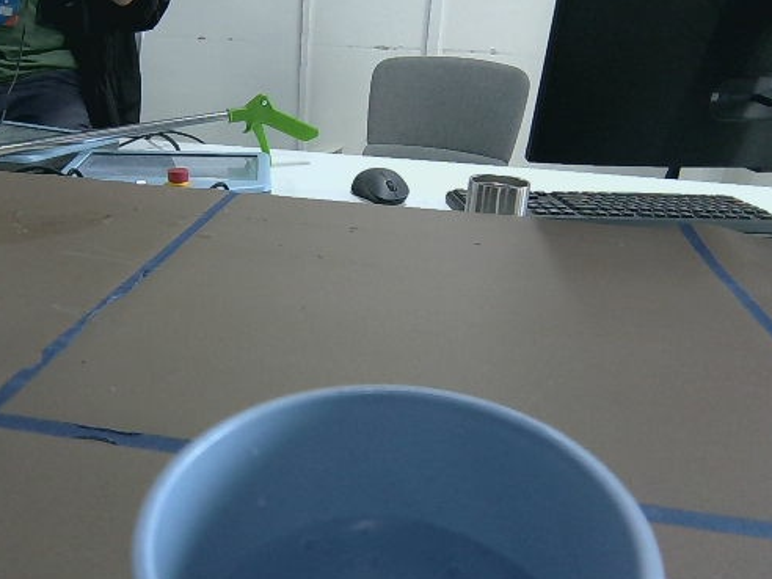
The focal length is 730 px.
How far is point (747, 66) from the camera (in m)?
0.685
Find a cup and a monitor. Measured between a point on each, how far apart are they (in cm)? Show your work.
Cup: at (344, 515), depth ≈ 16.8 cm
Monitor: at (681, 19), depth ≈ 65.8 cm
Difference in the image plane ≈ 43.6 cm
Depth difference = 65.8 − 16.8 = 49.0 cm
Straight-line distance = √(difference in the image plane² + depth difference²) = √(43.6² + 49.0²) = 65.6 cm
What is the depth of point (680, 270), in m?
0.536
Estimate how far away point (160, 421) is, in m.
0.322
